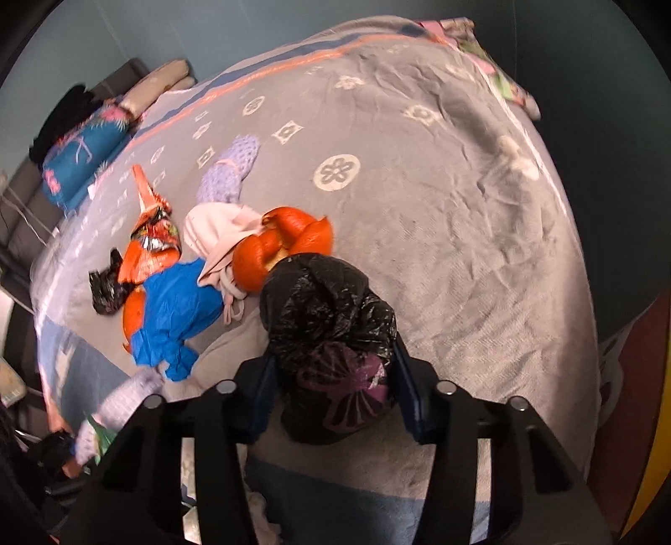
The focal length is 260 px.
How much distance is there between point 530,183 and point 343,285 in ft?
0.510

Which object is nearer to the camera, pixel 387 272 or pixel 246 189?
pixel 387 272

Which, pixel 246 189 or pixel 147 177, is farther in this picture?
pixel 147 177

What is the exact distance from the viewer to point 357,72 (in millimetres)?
299

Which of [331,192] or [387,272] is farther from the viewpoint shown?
[331,192]

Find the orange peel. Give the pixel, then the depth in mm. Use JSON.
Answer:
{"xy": [285, 247], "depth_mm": 154}

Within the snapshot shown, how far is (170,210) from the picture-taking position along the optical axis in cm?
28.3

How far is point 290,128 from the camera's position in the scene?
0.915 feet

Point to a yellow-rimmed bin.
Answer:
(654, 470)

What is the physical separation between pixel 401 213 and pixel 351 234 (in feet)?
0.124

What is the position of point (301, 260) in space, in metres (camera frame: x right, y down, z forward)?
(-0.015, -0.005, 0.110)

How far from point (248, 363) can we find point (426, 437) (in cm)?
6.9

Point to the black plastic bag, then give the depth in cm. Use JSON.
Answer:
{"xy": [331, 336], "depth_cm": 9.6}

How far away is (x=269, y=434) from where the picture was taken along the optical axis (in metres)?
0.118

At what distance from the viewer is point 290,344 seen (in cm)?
9.7

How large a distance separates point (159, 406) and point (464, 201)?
0.652 feet

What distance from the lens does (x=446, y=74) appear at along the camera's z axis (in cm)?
22.1

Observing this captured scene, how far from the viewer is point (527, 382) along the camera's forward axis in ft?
0.302

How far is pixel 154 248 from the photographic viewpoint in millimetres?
207

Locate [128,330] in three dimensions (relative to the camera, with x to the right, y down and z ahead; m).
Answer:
(-0.173, 0.048, 0.158)
